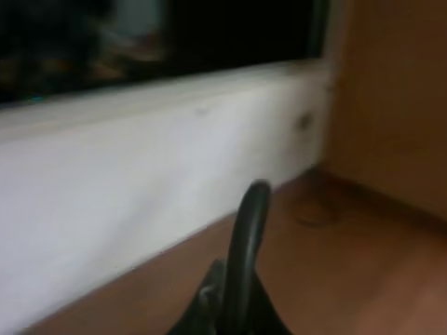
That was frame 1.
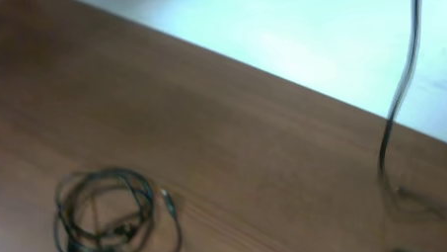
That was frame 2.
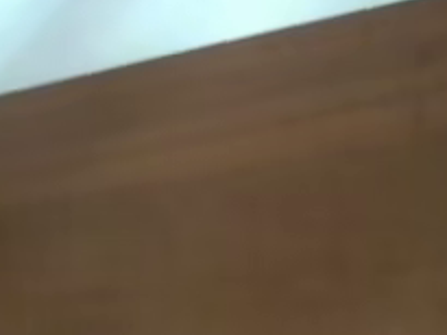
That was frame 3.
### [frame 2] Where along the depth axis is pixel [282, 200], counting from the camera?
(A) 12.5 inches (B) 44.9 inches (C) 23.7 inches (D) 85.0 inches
(C) 23.7 inches

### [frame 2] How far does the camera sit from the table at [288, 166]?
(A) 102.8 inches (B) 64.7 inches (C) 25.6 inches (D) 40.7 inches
(C) 25.6 inches

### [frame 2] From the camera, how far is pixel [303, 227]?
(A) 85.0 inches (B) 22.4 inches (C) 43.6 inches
(B) 22.4 inches

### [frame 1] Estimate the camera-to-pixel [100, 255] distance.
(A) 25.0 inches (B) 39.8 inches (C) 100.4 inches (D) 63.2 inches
(A) 25.0 inches

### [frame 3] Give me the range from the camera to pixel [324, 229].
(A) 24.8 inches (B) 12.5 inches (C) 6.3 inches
(A) 24.8 inches

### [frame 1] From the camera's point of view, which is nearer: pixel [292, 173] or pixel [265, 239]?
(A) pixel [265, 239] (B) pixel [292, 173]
(A) pixel [265, 239]

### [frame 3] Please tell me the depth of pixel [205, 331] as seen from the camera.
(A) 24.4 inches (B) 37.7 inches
(A) 24.4 inches

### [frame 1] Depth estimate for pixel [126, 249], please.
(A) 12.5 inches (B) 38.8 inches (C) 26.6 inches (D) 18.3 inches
(C) 26.6 inches

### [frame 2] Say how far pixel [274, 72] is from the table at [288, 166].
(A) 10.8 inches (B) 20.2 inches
(A) 10.8 inches

